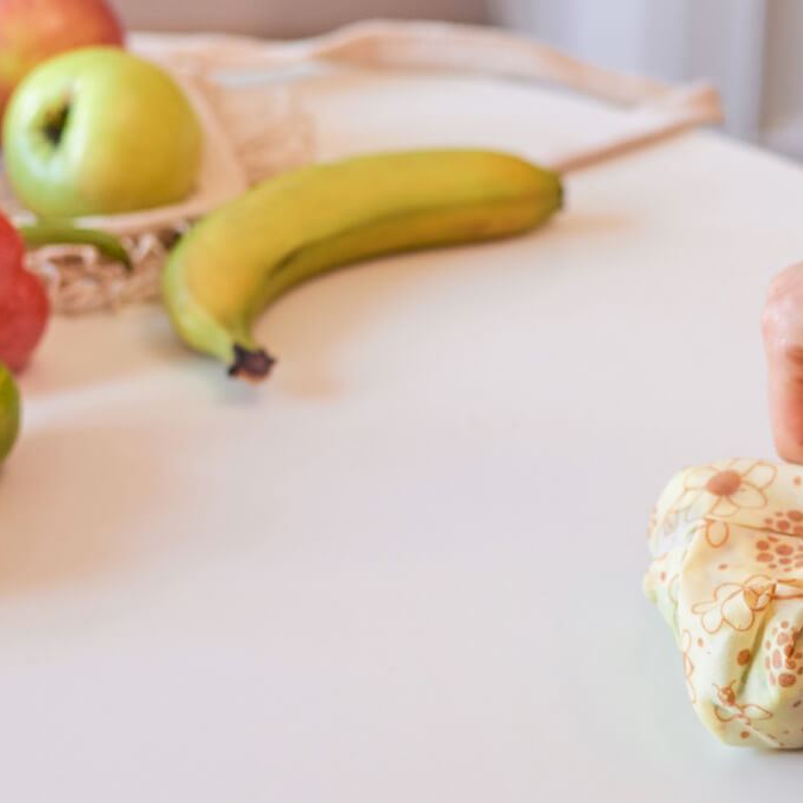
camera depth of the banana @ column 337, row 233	0.805 m
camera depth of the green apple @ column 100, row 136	0.790 m
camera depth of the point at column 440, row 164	0.849 m
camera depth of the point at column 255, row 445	0.675 m
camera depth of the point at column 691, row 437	0.679 m
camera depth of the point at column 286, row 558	0.610 m
